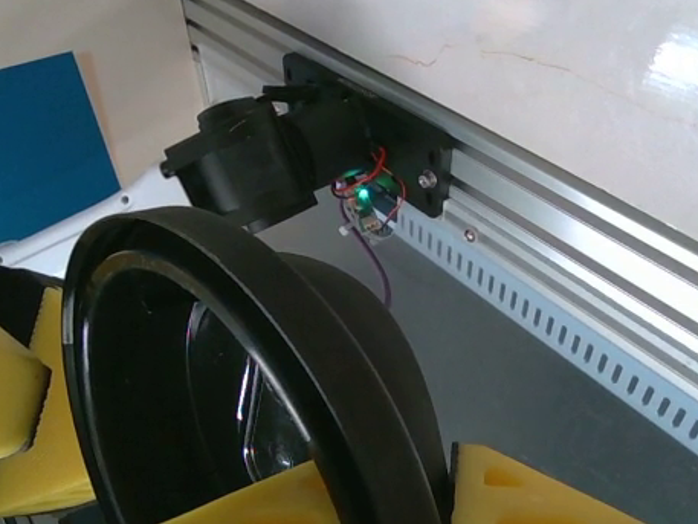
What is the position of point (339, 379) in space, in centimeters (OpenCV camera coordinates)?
(-0.1, 1.2, 6.3)

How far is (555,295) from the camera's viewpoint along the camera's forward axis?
0.39 m

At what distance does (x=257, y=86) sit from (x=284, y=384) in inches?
22.80

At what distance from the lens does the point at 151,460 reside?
14.7 centimetres

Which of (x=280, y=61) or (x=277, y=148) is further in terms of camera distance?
(x=280, y=61)

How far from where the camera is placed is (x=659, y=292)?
0.32 metres

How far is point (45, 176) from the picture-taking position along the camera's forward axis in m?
0.67

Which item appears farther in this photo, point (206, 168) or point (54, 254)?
point (54, 254)

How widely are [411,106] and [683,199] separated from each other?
200 mm

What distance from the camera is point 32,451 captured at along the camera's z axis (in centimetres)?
15.2

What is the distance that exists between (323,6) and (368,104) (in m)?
0.09

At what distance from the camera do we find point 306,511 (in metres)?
0.07

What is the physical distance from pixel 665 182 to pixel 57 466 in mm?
280

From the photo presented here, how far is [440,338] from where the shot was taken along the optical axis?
536mm

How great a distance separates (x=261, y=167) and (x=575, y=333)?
0.771 feet

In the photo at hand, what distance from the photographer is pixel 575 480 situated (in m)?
0.46

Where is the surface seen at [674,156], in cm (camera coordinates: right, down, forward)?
(15.7, -5.1, 27.6)

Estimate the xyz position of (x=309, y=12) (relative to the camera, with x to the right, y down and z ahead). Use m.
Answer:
(-0.031, -0.198, 0.480)

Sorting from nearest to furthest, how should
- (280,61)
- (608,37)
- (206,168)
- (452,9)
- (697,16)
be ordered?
1. (697,16)
2. (608,37)
3. (452,9)
4. (206,168)
5. (280,61)

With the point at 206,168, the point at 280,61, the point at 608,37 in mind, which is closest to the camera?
the point at 608,37

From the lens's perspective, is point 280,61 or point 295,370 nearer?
point 295,370

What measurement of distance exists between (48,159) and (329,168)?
0.38 m

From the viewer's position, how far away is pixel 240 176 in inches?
15.69
